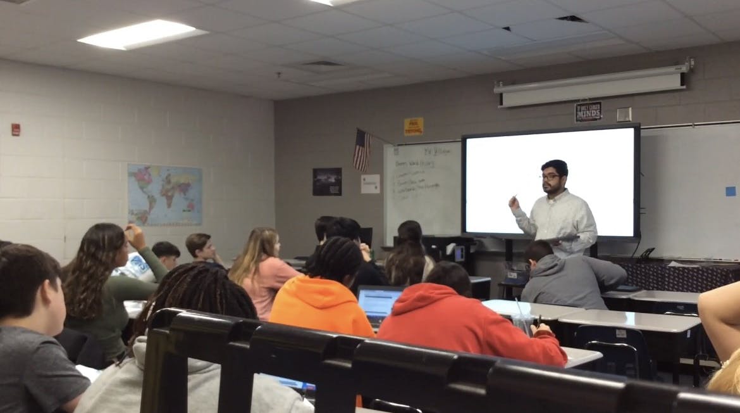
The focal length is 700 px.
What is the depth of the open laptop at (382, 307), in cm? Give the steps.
Edges: (357, 292), (402, 292)
True size ~ 24.7 cm
Size in the image = 402 - 357 = 45 px
Distance from the camera = focal length * true size / size in the image = 700 * 24.7 / 45 = 384.2 cm
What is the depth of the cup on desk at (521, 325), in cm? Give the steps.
Edges: (511, 317), (532, 334)
True size ~ 12.5 cm
Size in the image = sqrt((532 - 511)**2 + (334 - 317)**2) = 27 px
Distance from the camera = focal length * true size / size in the image = 700 * 12.5 / 27 = 324.1 cm
